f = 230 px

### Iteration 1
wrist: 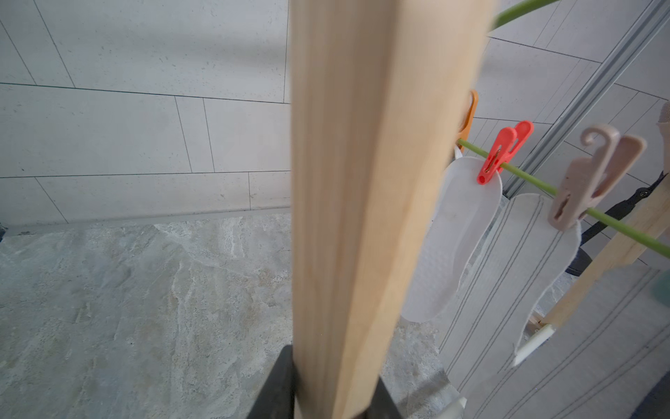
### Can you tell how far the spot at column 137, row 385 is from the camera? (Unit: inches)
About 10.1 inches from the camera.

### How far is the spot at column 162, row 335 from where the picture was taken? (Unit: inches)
Its depth is about 11.5 inches.

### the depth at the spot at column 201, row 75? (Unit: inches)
The depth is 12.9 inches.


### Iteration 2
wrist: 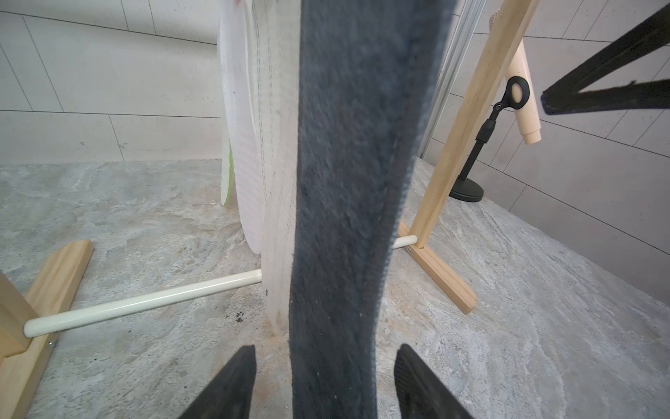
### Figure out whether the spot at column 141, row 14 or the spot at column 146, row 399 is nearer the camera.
The spot at column 146, row 399, I think.

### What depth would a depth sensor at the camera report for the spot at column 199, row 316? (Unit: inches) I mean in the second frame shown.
Roughly 9.1 inches from the viewpoint.

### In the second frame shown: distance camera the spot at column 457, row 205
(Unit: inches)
19.8 inches, roughly.


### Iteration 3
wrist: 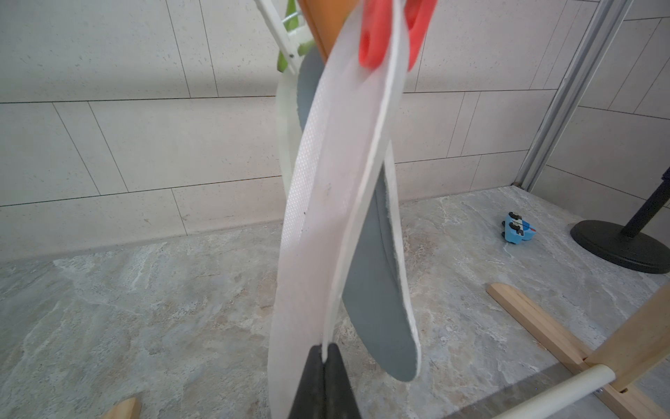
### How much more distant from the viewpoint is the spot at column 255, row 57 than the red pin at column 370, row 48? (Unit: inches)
9.9 inches more distance.


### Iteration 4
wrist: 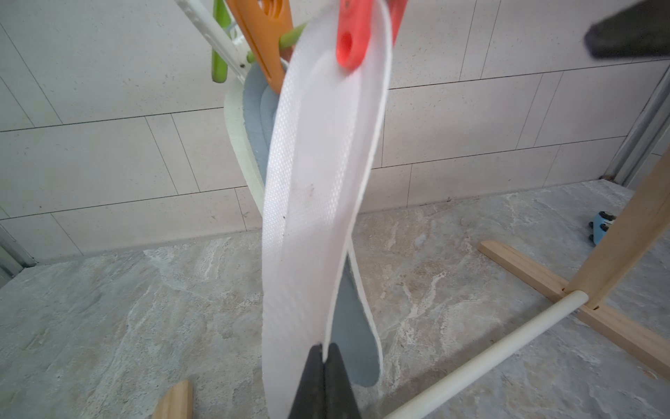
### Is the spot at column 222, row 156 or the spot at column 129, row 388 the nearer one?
The spot at column 129, row 388.

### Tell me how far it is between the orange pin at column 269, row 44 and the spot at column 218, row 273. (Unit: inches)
That's roughly 12.0 inches.

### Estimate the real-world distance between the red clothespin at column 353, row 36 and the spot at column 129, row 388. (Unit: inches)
They're about 13.1 inches apart.

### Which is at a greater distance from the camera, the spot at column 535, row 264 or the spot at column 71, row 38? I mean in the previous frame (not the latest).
The spot at column 535, row 264, I'd say.


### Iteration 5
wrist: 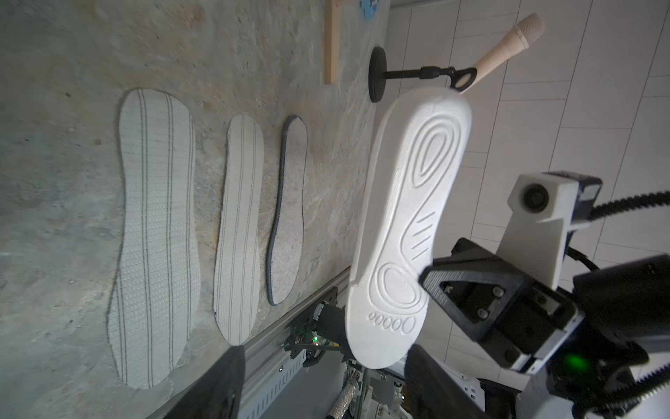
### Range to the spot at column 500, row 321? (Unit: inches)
It's about 7.9 inches away.

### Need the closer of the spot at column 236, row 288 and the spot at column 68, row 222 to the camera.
It looks like the spot at column 68, row 222 is nearer.

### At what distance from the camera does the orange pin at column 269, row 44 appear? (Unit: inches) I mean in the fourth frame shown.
Maybe 4.8 inches.

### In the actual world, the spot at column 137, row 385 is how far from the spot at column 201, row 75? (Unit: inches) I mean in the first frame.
Straight line: 14.4 inches.

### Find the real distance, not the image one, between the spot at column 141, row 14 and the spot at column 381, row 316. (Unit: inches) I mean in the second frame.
That's roughly 21.8 inches.

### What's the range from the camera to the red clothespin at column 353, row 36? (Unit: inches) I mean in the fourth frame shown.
Depth: 2.9 inches.

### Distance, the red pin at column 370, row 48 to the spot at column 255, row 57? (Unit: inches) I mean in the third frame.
About 12.5 inches, straight-line.

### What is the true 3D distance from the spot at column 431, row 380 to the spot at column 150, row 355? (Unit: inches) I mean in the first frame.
~13.8 inches

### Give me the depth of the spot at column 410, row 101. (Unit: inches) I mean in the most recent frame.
About 5.5 inches.

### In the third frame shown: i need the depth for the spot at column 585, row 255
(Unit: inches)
I'd estimate 14.7 inches.

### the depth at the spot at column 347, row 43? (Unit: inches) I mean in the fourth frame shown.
Its depth is about 3.0 inches.

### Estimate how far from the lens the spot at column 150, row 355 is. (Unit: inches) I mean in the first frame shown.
I'd say 10.9 inches.

